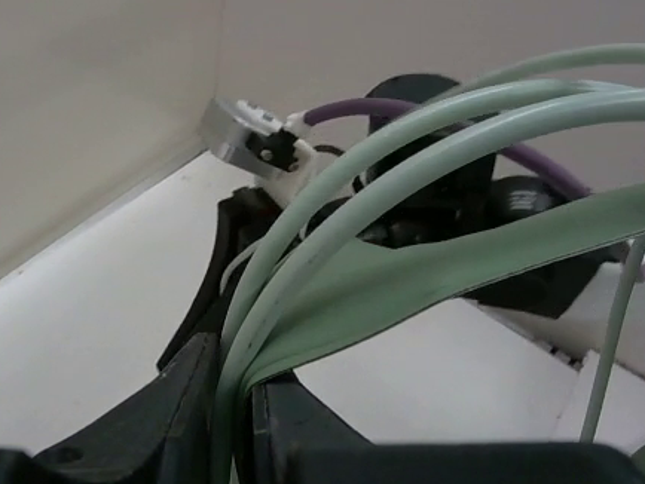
[request] How far into the scene is the spot at pixel (180, 364), counting from the camera?
[A] 12cm
[B] 20cm
[reply] A
[request] Guess how far the spot at pixel (155, 355) is from the lens.
[A] 157cm
[B] 73cm
[reply] B
[request] How far does the spot at pixel (155, 355) sit from the spot at pixel (513, 371)?
[A] 50cm
[B] 84cm
[reply] A
